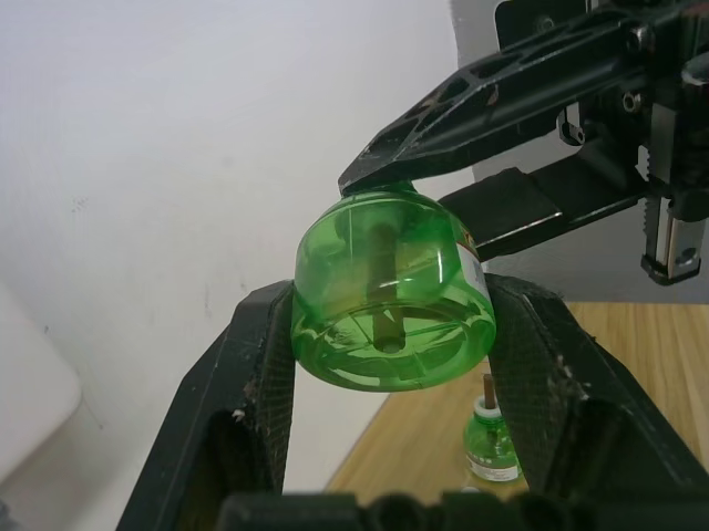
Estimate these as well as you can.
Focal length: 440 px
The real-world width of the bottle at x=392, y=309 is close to four centimetres.
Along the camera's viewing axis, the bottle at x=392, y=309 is eight centimetres out.
